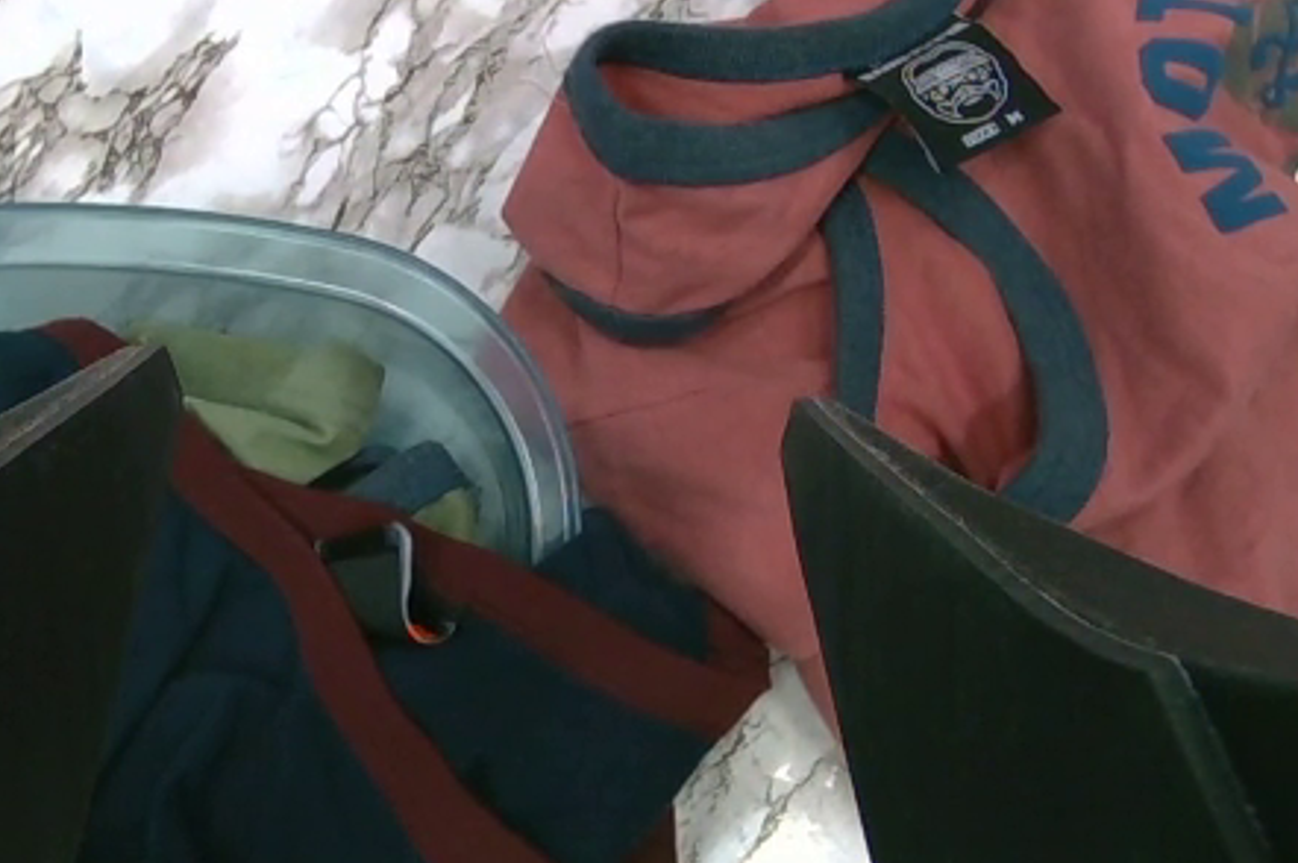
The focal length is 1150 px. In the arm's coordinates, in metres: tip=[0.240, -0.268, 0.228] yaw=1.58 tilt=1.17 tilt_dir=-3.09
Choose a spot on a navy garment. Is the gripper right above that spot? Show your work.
Navy garment: at (321, 796)
Where the gripper would land: (538, 518)
Gap right in the picture ≈ -0.052 m
Gap up in the picture ≈ -0.064 m
Picture right, in the arm's axes = (cos(yaw), sin(yaw)) = (cos(1.58), sin(1.58)) = (-0.009, 1.000)
Picture up, in the arm's axes = (-sin(yaw), cos(yaw)) = (-1.000, -0.009)
Move = gap right × picture right + gap up × picture up = -0.052 × (-0.009, 1.000) + (-0.064) × (-1.000, -0.009) = (0.064, -0.051) m
New position = tip + move = (0.240, -0.268) + (0.064, -0.051) = (0.304, -0.319) m
Distance to move = √(0.064² + (-0.051)²) = 0.082 m
Lined up (within 0.02 m)? 0.082 ≥ 0.02, so no
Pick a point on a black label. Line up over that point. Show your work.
Black label: at (967, 98)
Where the gripper would land: (538, 518)
Gap right in the picture ≈ 0.111 m
Gap up in the picture ≈ 0.103 m
Picture right, in the arm's axes = (cos(yaw), sin(yaw)) = (cos(1.58), sin(1.58)) = (-0.009, 1.000)
Picture up, in the arm's axes = (-sin(yaw), cos(yaw)) = (-1.000, -0.009)
Move = gap right × picture right + gap up × picture up = 0.111 × (-0.009, 1.000) + 0.103 × (-1.000, -0.009) = (-0.104, 0.110) m
New position = tip + move = (0.240, -0.268) + (-0.104, 0.110) = (0.136, -0.158) m
Distance to move = √((-0.104)² + 0.110²) = 0.151 m
Already lined up (within 0.02 m)? 0.151 ≥ 0.02, so no
